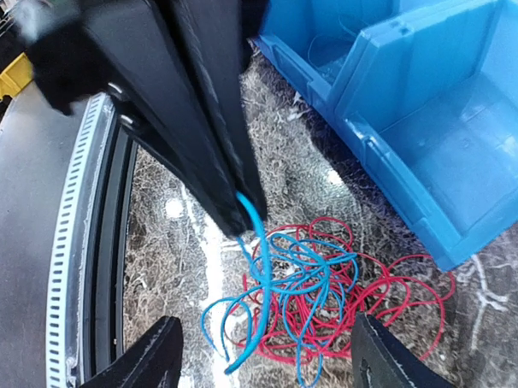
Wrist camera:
Along the approach axis only, how far from the fingertips to the blue plastic three-compartment bin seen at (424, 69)? No need to be exact.
Answer: 18 centimeters more.
The blue plastic three-compartment bin - up or down from the gripper's centerline in the wrist image?
Answer: Up, as the camera sees it.
Is the blue plastic three-compartment bin rightward of where the gripper currently is?
Answer: Yes
